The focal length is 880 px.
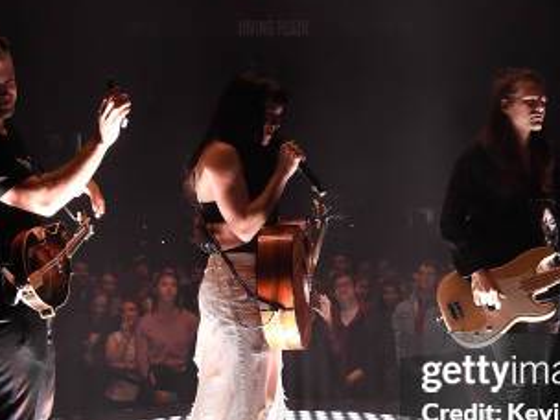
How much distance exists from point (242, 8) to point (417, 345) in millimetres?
4660

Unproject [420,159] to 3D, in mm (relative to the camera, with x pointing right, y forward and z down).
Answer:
(1716, 10720, -612)

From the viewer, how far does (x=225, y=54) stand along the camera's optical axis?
34.6 feet

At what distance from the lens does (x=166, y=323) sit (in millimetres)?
7874

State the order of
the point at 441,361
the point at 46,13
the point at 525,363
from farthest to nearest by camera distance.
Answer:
the point at 46,13 > the point at 441,361 > the point at 525,363

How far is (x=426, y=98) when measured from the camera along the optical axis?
417 inches

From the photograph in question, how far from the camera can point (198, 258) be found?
3.92 metres

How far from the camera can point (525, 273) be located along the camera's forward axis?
4.68 metres

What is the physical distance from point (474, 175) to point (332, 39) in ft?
20.3

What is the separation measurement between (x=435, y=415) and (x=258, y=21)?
18.2 feet

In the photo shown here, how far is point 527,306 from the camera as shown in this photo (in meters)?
4.63

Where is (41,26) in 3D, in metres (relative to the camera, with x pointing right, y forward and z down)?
(-2.67, 10.06, -2.05)

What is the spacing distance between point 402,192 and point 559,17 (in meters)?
2.65

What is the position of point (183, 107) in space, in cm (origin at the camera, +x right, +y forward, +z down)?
(-115, 1065, -122)

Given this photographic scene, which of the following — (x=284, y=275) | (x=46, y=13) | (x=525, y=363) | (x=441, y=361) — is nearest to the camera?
(x=284, y=275)

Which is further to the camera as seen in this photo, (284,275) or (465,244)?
(465,244)

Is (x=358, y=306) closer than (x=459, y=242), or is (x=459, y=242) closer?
(x=459, y=242)

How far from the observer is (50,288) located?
3742mm

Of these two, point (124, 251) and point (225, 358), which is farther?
point (124, 251)

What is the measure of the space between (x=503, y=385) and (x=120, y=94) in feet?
8.37

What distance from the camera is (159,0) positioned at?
10.3 m

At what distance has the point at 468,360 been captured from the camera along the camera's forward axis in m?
6.52

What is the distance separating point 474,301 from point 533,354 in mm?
420
